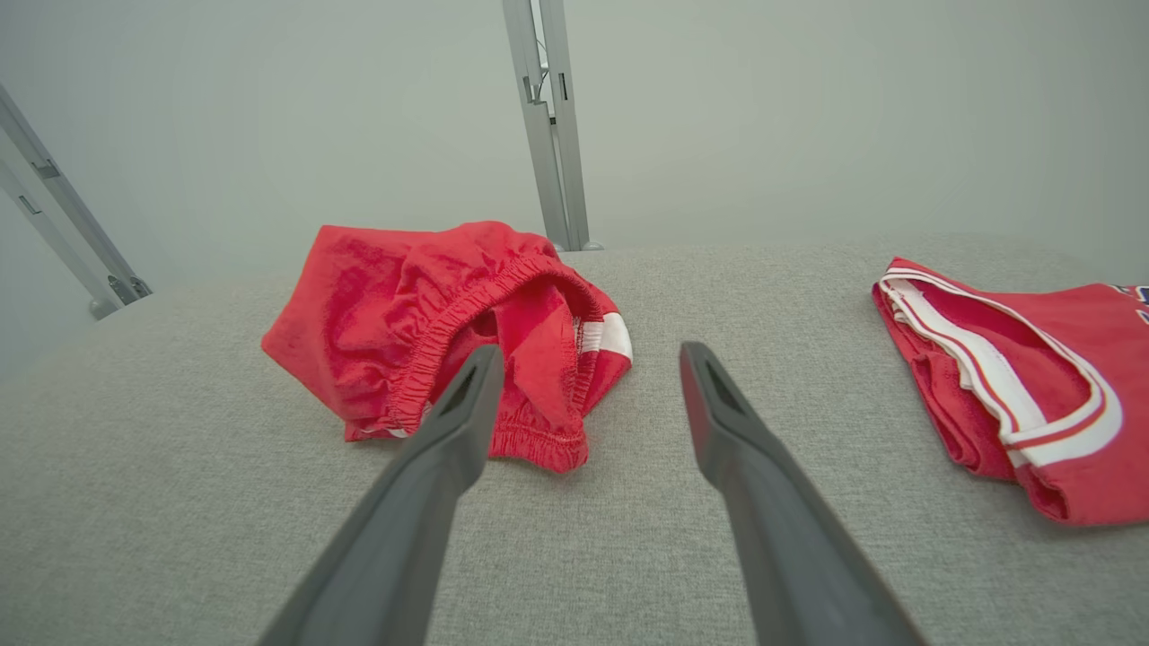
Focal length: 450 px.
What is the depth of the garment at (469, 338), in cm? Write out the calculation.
Physical size ≈ 19.5 cm
Opposite edges: (283, 311), (630, 362)
Size in the image = √((630 - 283)² + (362 - 311)²) = 351 px
Distance = focal length · physical size / size in the image = 450 · 19.5 / 351 = 25.0 cm
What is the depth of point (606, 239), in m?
0.767
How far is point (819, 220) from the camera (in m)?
0.687
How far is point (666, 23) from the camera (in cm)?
57.5
